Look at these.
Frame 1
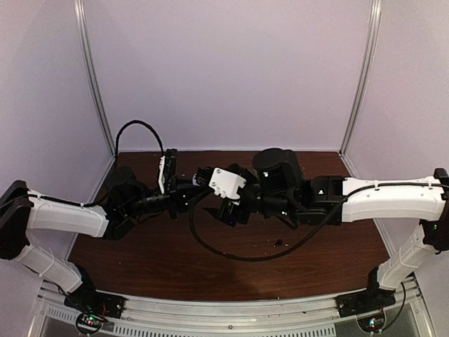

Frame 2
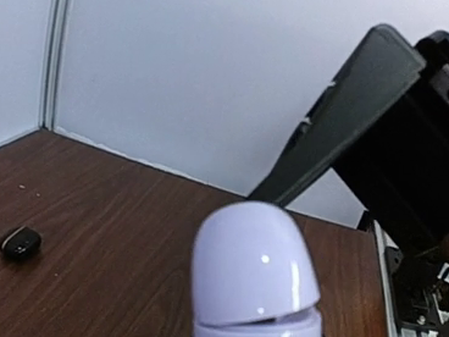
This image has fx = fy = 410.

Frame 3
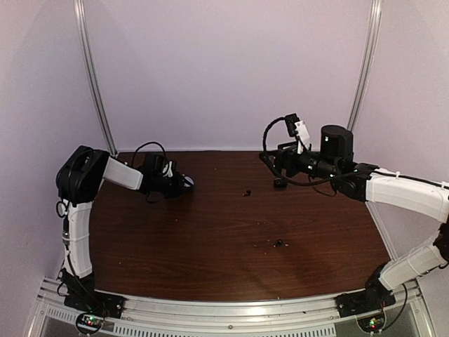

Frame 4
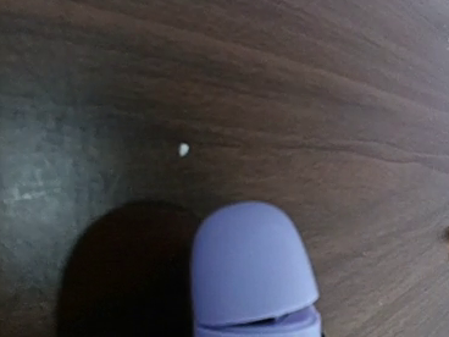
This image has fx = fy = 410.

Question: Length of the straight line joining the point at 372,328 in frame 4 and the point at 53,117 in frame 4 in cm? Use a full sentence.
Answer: In the real scene, the point at 372,328 in frame 4 and the point at 53,117 in frame 4 are separated by 14.8 centimetres, point to point.

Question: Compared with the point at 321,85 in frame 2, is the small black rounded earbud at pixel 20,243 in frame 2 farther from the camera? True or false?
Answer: false

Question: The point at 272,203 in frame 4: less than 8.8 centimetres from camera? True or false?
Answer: false

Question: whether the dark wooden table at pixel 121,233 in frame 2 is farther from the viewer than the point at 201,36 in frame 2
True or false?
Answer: false

